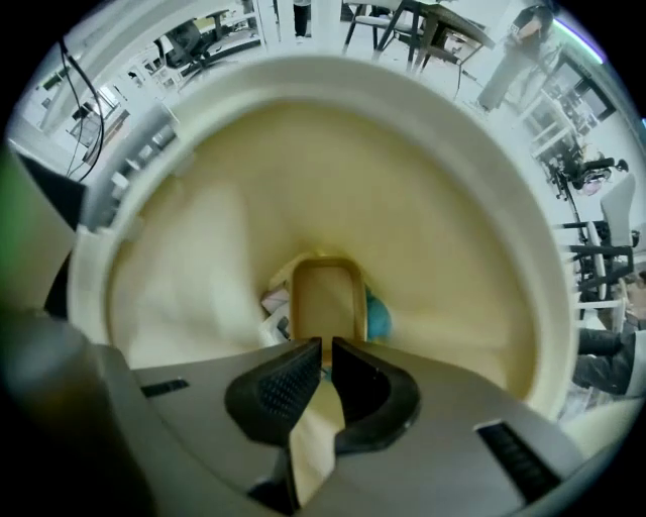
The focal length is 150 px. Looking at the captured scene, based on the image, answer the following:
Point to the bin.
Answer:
(192,211)

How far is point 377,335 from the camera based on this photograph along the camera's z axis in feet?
0.919

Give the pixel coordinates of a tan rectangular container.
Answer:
(325,295)
